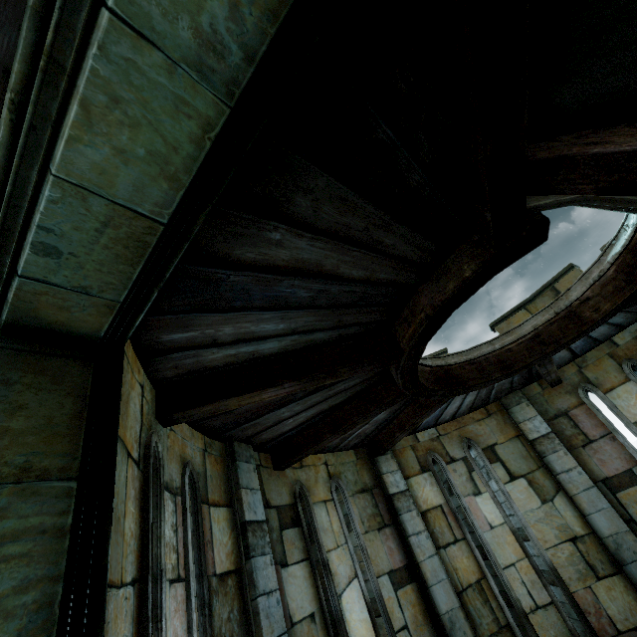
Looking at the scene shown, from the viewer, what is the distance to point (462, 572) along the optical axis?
5773mm

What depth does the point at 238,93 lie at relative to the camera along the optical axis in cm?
104

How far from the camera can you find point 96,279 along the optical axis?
1.38m

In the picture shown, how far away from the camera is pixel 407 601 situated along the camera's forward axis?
205 inches

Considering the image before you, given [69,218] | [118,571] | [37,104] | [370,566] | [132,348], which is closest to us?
[37,104]

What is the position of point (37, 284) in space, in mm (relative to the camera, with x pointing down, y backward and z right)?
(-142, -1313, -1160)

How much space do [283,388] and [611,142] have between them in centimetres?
299

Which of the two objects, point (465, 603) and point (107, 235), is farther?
point (465, 603)

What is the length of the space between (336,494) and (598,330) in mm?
5780

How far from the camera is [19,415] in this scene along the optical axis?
1.26 meters

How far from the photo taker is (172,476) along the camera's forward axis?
2980mm

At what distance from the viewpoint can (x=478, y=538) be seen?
616cm

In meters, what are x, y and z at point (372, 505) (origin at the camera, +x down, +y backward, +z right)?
(3.57, -6.09, 1.04)

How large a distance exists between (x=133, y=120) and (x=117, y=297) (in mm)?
786

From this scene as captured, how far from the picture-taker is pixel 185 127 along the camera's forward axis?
1070 mm

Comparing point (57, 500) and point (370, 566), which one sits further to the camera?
point (370, 566)

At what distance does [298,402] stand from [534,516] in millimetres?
5707

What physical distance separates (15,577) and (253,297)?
1.86 meters

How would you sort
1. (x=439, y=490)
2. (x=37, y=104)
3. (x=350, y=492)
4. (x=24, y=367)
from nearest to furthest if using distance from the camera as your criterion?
(x=37, y=104) → (x=24, y=367) → (x=350, y=492) → (x=439, y=490)

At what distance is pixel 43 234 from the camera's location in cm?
118

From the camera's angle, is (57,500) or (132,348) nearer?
(57,500)

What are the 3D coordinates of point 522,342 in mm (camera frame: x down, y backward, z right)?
(404, -5277, 3373)

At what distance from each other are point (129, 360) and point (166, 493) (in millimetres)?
1254
